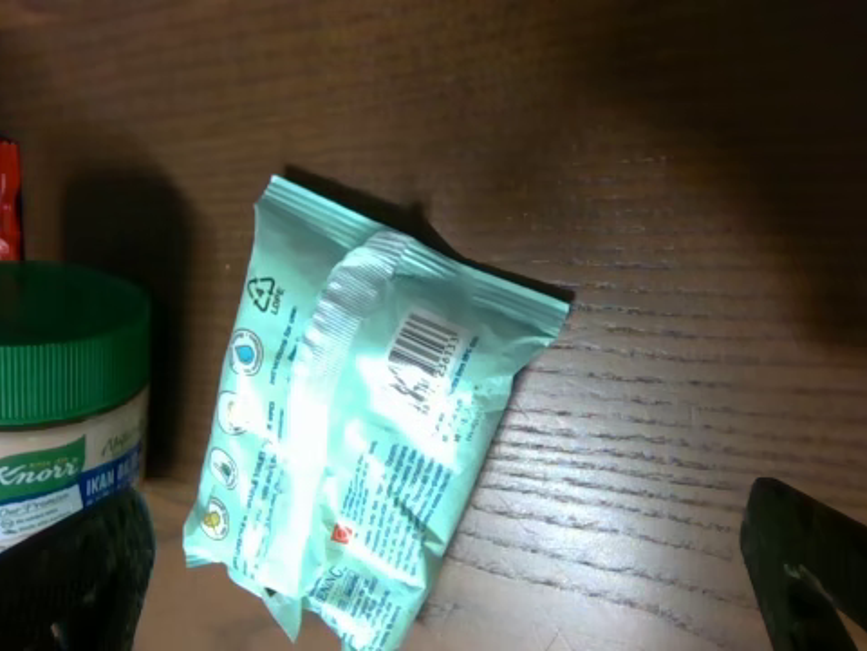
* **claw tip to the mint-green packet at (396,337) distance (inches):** 2.3
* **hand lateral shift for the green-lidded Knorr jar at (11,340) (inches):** left: 4.2
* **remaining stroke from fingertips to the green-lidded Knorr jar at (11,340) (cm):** 5.9
